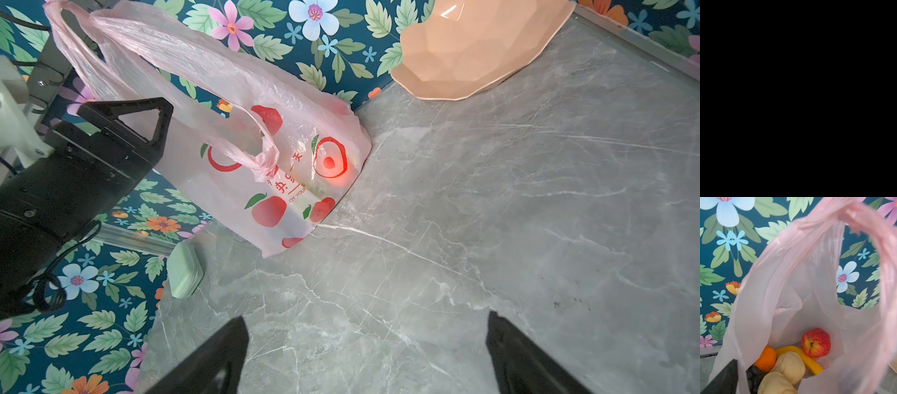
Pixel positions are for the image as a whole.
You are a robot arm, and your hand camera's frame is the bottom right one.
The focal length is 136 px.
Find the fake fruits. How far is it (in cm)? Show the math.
Pixel: (790, 367)
Edges: (777, 359), (804, 374)
Apparent span = sqrt((804 - 777)**2 + (374 - 359)**2) = 31 px
Physical span ~ 6.4 cm
Depth = focal length * physical span / apparent span = 136 * 6.4 / 31 = 28.1 cm
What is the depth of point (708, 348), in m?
0.386
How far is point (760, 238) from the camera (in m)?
0.250
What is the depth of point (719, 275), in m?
0.278
